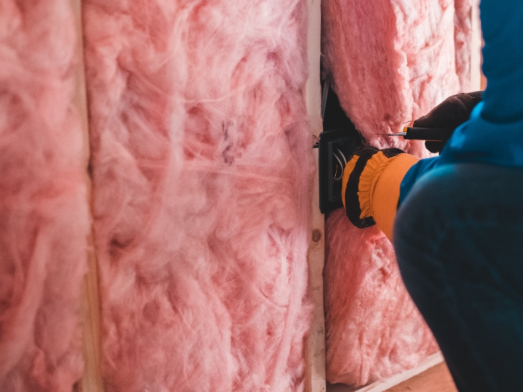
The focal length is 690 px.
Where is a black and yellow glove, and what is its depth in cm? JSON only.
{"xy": [374, 186], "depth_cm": 90.7}
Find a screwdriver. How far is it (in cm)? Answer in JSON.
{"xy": [424, 134], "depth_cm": 89.4}
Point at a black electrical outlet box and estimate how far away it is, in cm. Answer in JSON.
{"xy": [334, 165], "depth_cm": 97.3}
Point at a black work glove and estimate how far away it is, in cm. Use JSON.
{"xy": [448, 115], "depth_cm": 88.1}
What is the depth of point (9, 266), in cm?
69.7
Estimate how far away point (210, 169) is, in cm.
80.5
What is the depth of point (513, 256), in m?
0.624
